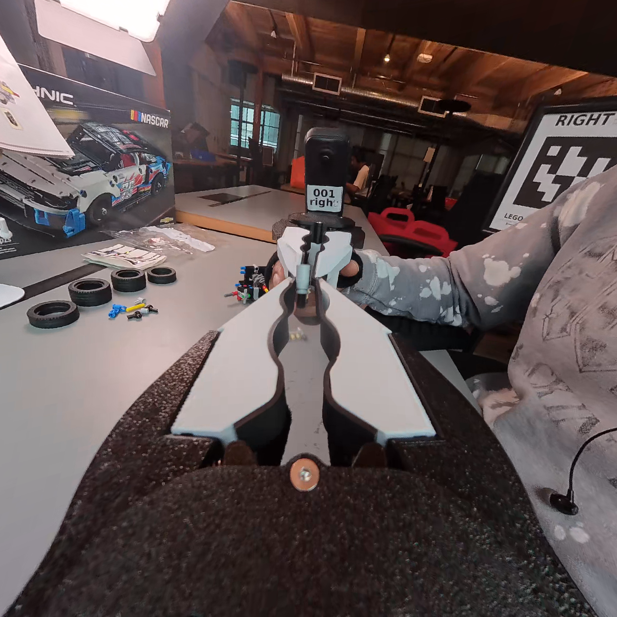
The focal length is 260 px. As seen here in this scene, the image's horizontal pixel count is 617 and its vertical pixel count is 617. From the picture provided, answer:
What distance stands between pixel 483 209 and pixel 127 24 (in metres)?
1.248

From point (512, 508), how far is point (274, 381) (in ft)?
0.193

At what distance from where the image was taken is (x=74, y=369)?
0.252 metres

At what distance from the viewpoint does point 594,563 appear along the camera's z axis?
16.5 cm

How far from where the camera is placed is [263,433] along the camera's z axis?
0.071 metres

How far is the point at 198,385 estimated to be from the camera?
75 millimetres

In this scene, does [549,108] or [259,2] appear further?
[259,2]

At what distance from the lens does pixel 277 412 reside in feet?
0.232

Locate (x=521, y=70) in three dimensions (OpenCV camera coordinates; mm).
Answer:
(3602, -4032, 4380)

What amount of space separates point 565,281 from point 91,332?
1.683 ft

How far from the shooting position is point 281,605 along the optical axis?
3.7 cm

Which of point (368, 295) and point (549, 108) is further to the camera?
point (549, 108)

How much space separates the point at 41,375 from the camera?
0.241 m

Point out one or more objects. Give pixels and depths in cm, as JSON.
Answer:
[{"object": "grey table", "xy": [100, 384], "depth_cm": 24.4}, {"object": "small part-built assembly", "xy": [250, 287], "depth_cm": 42.0}, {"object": "car kit box", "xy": [86, 160], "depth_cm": 46.2}]

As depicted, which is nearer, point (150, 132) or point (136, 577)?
point (136, 577)

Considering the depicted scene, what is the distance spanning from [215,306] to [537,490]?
406 mm

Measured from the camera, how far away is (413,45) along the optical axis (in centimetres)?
441.6

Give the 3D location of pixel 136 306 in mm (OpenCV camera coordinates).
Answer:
(-234, -2, 353)
